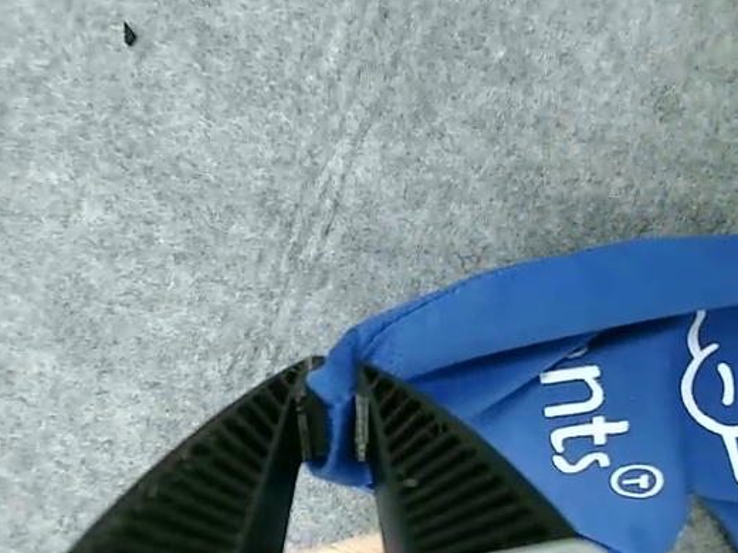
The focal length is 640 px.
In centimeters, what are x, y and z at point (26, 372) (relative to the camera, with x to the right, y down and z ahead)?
(-11.5, 3.2, 21.8)

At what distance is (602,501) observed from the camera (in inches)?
7.15

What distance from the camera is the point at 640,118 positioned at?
0.595ft

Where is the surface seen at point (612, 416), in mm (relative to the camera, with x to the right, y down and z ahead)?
(67, 39, 180)

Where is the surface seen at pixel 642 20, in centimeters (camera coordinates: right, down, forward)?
(7.4, -6.9, 17.6)

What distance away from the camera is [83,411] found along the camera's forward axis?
0.219 meters

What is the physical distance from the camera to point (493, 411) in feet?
0.586

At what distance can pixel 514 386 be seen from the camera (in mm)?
177

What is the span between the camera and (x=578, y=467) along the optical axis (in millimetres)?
181

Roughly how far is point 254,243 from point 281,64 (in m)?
0.054

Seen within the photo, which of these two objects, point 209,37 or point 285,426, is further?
point 209,37

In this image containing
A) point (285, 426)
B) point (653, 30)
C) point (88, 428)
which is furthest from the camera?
point (88, 428)

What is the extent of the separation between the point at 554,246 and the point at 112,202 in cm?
13.7

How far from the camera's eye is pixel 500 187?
0.619ft

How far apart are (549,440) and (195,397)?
0.113 m

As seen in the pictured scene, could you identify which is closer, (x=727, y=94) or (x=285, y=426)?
(x=285, y=426)

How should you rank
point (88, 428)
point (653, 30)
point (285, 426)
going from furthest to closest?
point (88, 428) > point (653, 30) > point (285, 426)

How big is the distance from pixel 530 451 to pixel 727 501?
2.34 inches

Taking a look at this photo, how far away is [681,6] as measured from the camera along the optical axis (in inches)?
6.84

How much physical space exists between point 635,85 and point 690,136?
0.070 ft

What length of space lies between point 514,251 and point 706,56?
0.073 m

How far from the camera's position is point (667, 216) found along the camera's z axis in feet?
0.612

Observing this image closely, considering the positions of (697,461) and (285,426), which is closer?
(285,426)
